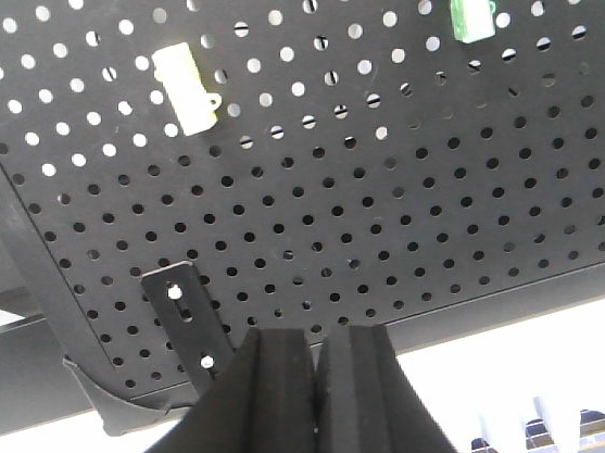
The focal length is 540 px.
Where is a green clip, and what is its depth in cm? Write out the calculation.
Pixel: (470, 13)
Edge pixels: (451, 16), (493, 16)
Size in pixels = 493 - 451 = 42 px
Actual size ≈ 1.9 cm
Distance from the camera = focal length × actual size / size in pixels = 540 × 1.9 / 42 = 24.4 cm
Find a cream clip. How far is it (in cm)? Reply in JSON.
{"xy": [187, 85], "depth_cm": 23.4}
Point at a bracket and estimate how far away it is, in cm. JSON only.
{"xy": [180, 315], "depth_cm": 29.2}
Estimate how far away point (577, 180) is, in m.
0.270
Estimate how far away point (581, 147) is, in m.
0.264
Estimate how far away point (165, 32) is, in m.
0.239
